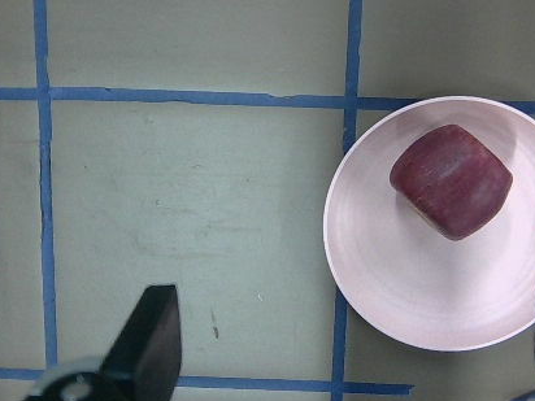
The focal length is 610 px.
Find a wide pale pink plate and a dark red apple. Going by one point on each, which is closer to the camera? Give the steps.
Wide pale pink plate: pixel (400, 292), depth ≈ 49.0 cm
Dark red apple: pixel (451, 181), depth ≈ 40.6 cm
Compare the depths: 40.6 < 49.0
Closer to the camera: dark red apple
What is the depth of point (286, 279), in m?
0.50
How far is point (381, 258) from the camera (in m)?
0.49
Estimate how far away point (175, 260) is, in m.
0.50
